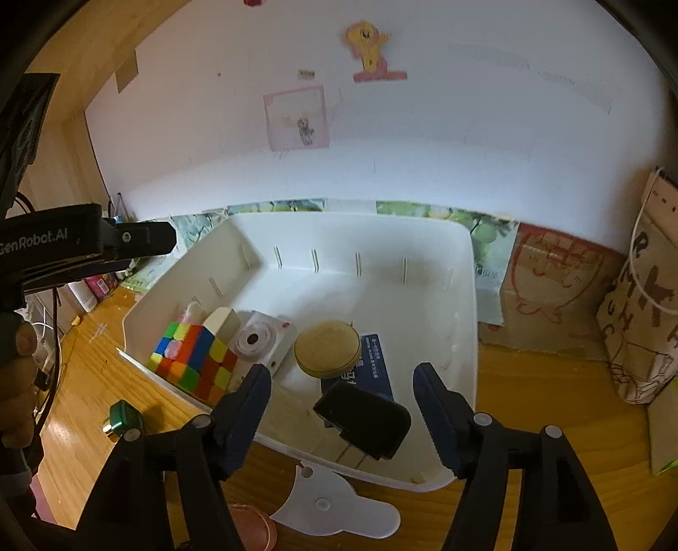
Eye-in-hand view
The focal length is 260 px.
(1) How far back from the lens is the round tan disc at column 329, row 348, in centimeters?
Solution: 20.0
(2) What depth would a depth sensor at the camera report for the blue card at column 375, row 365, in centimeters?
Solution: 19.8
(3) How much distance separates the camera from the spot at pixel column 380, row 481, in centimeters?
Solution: 9.5
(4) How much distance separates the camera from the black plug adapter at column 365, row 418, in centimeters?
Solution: 14.7
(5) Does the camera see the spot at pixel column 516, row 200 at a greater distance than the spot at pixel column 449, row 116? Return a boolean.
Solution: true
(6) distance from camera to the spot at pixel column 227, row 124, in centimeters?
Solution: 24.3
